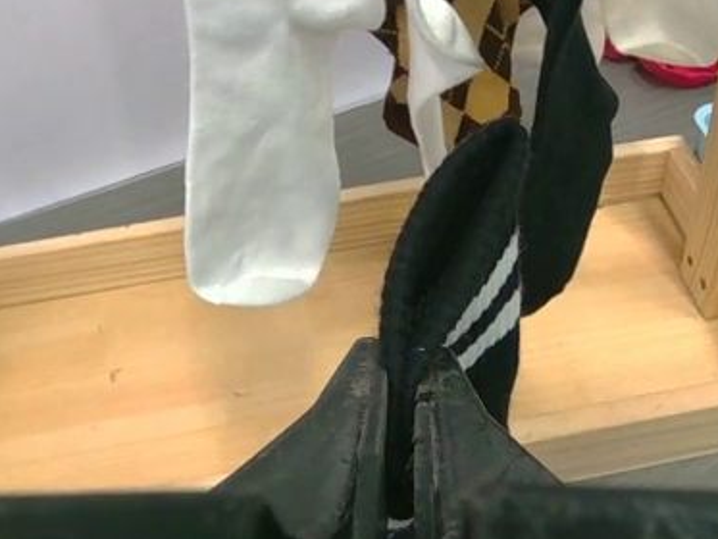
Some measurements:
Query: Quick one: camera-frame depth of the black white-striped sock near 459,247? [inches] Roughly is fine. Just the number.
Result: 6
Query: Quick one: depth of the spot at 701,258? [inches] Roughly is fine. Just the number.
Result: 21
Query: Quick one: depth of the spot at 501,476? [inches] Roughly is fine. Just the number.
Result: 3
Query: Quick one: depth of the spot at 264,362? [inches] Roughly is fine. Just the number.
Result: 22
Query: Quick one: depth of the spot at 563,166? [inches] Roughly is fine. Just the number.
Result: 12
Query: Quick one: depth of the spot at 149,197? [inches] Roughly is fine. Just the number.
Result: 29
